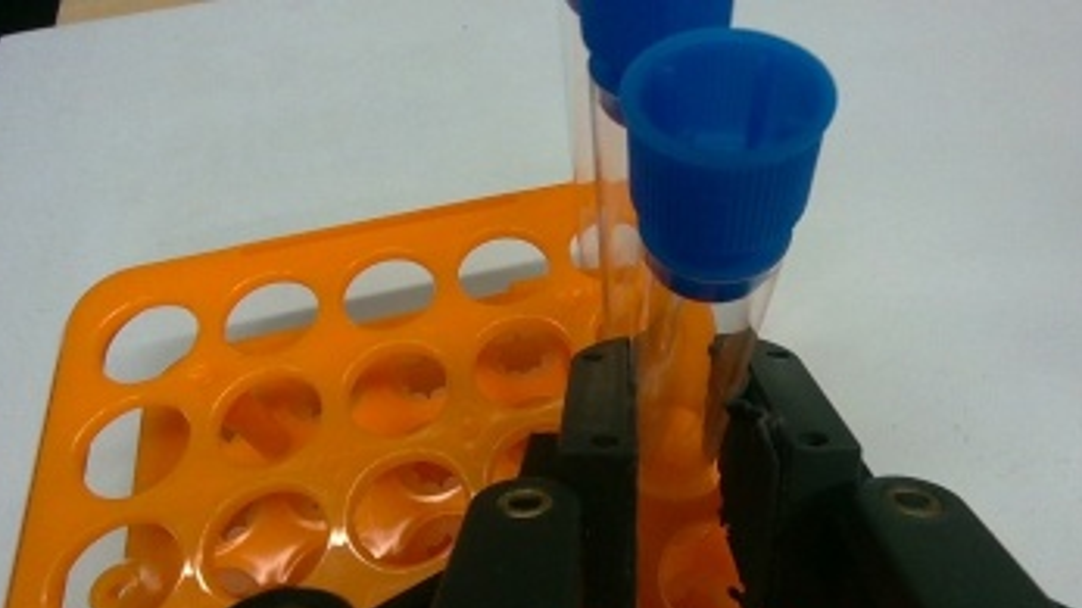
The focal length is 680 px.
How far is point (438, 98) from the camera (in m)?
0.234
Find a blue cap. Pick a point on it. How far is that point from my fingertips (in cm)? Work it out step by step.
Where the fingertips would meet: at (674, 387), depth ≈ 11.2 cm
Blue cap: at (728, 95), depth ≈ 5.3 cm
Ahead = object depth − fingertip depth = 5.3 − 11.2 = -5.9 cm
Right of the fingertips ≈ -0.1 cm
Down from the fingertips ≈ -2.4 cm
Straight-line distance = √(ahead² + right² + down²) = √((-5.9)² + (-0.1)² + (-2.4)²) = 6.4 cm
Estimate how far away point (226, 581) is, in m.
0.106
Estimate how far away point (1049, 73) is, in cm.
23.2
